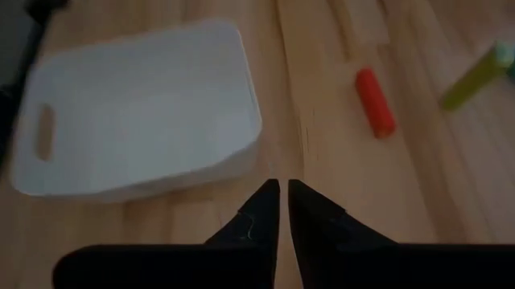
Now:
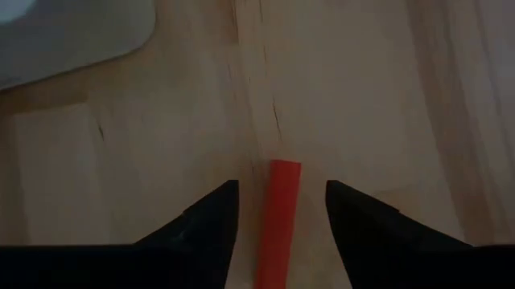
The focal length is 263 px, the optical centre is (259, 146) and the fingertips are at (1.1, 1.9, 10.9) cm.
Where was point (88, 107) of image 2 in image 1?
[214, 204]
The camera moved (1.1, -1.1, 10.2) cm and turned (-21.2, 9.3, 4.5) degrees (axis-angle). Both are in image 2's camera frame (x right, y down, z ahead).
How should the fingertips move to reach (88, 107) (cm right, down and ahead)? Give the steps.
Match in image 1: (214, 204)
Lens distortion: small
Without the rotation = (214, 204) rotated by (21.2, -9.3, -4.5) degrees = (170, 111)
Shift in x = 170 - 88 = 82 px
Pixels from centre = 170 - 259 = -89 px
Depth = (focal length * move right - pixels from centre * move ahead) / shift = (263 * 1.1 - (-89) * 10.2) / 82 = (289.3 - (-907.8)) / 82 = 1197.1 / 82 = 14.6 cm
Right of the camera = (x - centre x) * depth / focal length = (88 - 259) * 14.6 / 263 = -9.5 cm
Down from the camera = (y - centre y) * depth / focal length = (107 - 146) * 14.6 / 263 = -2.2 cm
From the fingertips = (right, down, depth) - fingertips = (-9.5, -2.2, 14.6) - (1.1, 1.9, 10.9) = (-10.6, -4.1, 3.7) cm
Would the fingertips close on that exact spot? no
